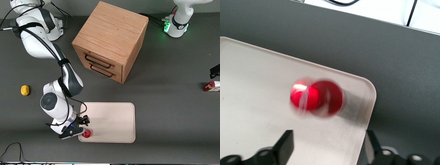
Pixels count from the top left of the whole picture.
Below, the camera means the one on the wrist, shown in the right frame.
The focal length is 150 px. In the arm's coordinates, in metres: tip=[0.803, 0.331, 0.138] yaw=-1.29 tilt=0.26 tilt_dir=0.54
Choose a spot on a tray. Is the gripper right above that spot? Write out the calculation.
Tray: pixel (253, 107)
Spot straight below the gripper: (338, 118)
Offset right in the image ~ -0.184 m
Offset up in the image ~ 0.025 m
Image right, in the arm's axes = (cos(yaw), sin(yaw)) = (cos(-1.29), sin(-1.29)) = (0.277, -0.961)
Image up, in the arm's axes = (-sin(yaw), cos(yaw)) = (0.961, 0.277)
Move = offset right * image right + offset up * image up = -0.184 * (0.277, -0.961) + 0.025 * (0.961, 0.277) = (-0.027, 0.184) m
Target = tip + move = (0.803, 0.331) + (-0.027, 0.184) = (0.776, 0.515) m
Distance to move = sqrt((-0.027)**2 + 0.184**2) = 0.186 m
Lined up (within 0.02 m)? 0.186 >= 0.02, so no
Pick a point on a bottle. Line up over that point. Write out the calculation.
Bottle: pixel (316, 98)
Spot straight below the gripper: (338, 118)
Offset right in the image ~ -0.006 m
Offset up in the image ~ 0.036 m
Image right, in the arm's axes = (cos(yaw), sin(yaw)) = (cos(-1.29), sin(-1.29)) = (0.277, -0.961)
Image up, in the arm's axes = (-sin(yaw), cos(yaw)) = (0.961, 0.277)
Move = offset right * image right + offset up * image up = -0.006 * (0.277, -0.961) + 0.036 * (0.961, 0.277) = (0.033, 0.016) m
Target = tip + move = (0.803, 0.331) + (0.033, 0.016) = (0.836, 0.347) m
Distance to move = sqrt(0.033**2 + 0.016**2) = 0.037 m
Lined up already (within 0.02 m)? 0.037 >= 0.02, so no
